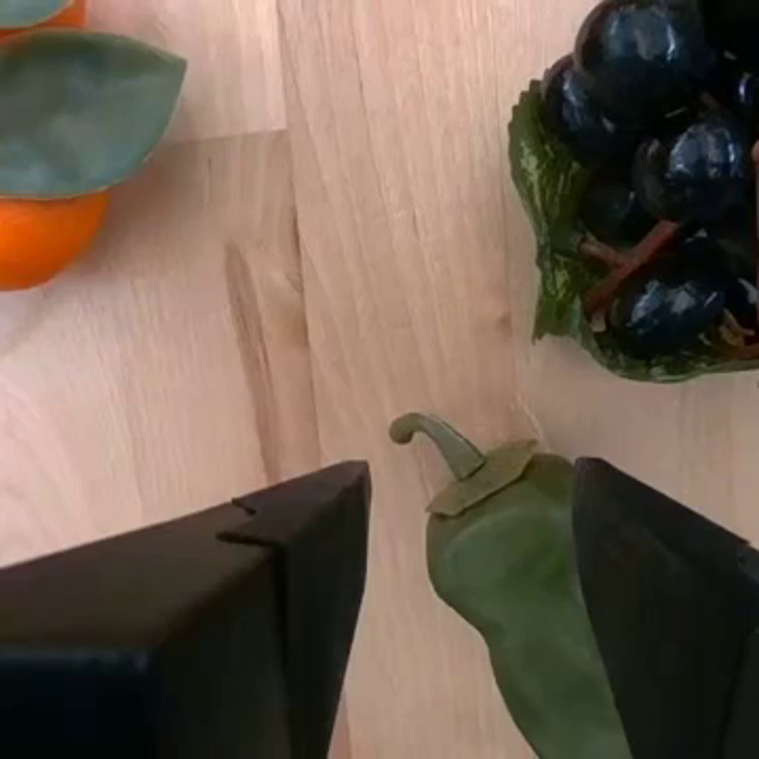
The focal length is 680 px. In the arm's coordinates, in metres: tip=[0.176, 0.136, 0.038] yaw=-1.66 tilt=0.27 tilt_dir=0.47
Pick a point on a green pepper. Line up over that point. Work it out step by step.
Green pepper: at (528, 601)
Spot straight below the gripper: (476, 442)
Offset right in the picture ≈ 0.011 m
Offset up in the picture ≈ -0.027 m
Picture right, in the arm's axes = (cos(yaw), sin(yaw)) = (cos(-1.66), sin(-1.66)) = (-0.089, -0.996)
Picture up, in the arm's axes = (-sin(yaw), cos(yaw)) = (0.996, -0.089)
Move = offset right × picture right + offset up × picture up = 0.011 × (-0.089, -0.996) + (-0.027) × (0.996, -0.089) = (-0.028, -0.009) m
Goal = tip + move = (0.176, 0.136) + (-0.028, -0.009) = (0.148, 0.127) m
Distance to move = √((-0.028)² + (-0.009)²) = 0.029 m
Lined up to begin with (within 0.02 m)? 0.029 ≥ 0.02, so no
